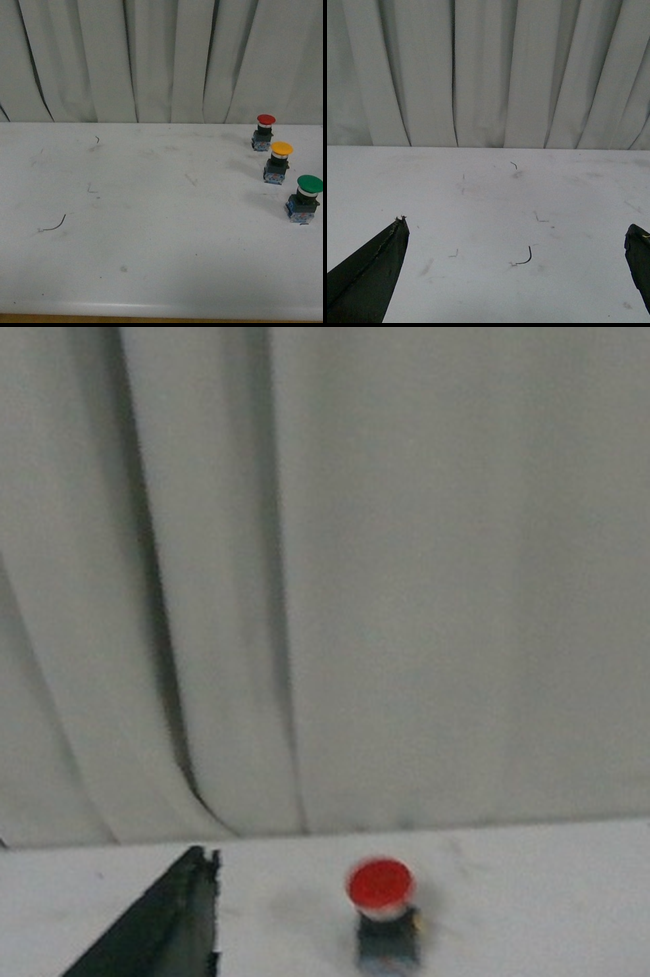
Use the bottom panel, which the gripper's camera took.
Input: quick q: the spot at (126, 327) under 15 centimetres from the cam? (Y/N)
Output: N
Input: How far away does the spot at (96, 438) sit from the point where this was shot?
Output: 42.2 centimetres
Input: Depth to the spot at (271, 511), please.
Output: 44.4 centimetres
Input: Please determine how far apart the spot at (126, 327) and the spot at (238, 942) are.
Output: 36.8 centimetres
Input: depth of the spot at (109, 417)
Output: 42.0 centimetres
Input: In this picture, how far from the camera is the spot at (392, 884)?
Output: 46.5 centimetres
